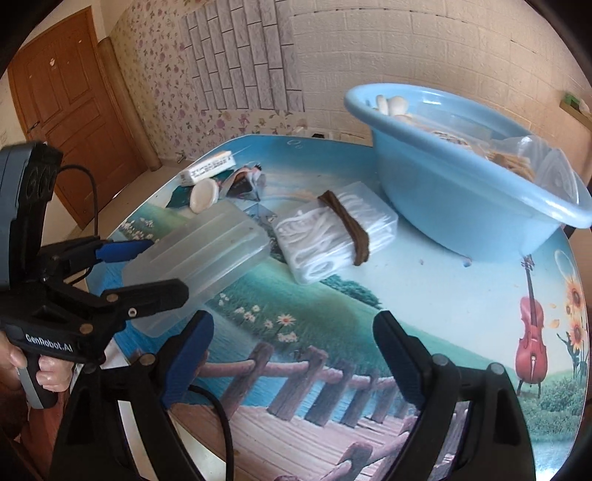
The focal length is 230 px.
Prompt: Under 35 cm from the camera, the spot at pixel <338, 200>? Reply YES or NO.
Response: YES.

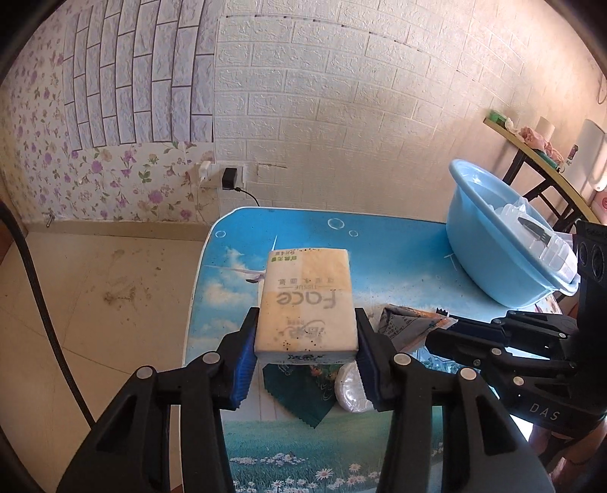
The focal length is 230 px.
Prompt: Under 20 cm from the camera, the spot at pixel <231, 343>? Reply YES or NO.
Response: YES.

